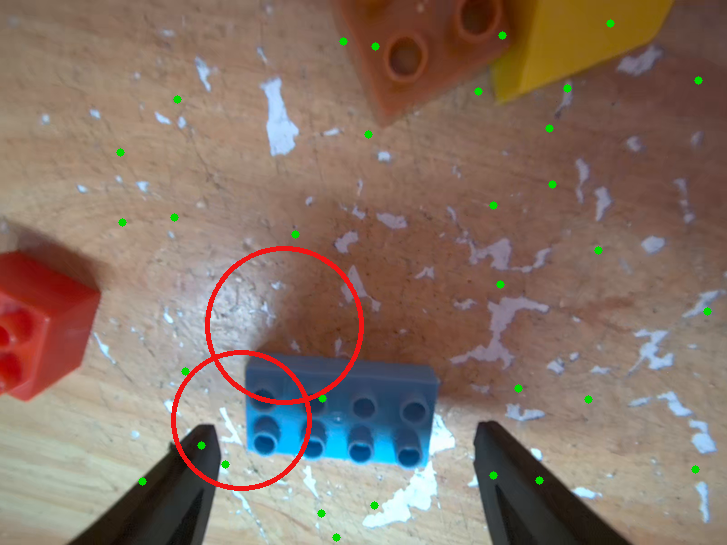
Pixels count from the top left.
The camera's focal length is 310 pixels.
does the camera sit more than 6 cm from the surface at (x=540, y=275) Yes
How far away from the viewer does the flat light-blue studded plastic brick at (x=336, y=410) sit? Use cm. 9.9 cm
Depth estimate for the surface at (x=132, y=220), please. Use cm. 9.6 cm
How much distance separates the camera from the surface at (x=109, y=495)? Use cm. 12.5 cm
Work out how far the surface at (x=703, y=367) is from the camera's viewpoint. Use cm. 11.2 cm
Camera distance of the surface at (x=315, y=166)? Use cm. 9.3 cm
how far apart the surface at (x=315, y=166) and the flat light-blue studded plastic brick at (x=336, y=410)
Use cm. 7.2 cm
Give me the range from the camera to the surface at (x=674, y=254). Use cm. 10.2 cm
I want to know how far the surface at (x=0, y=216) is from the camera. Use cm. 9.5 cm
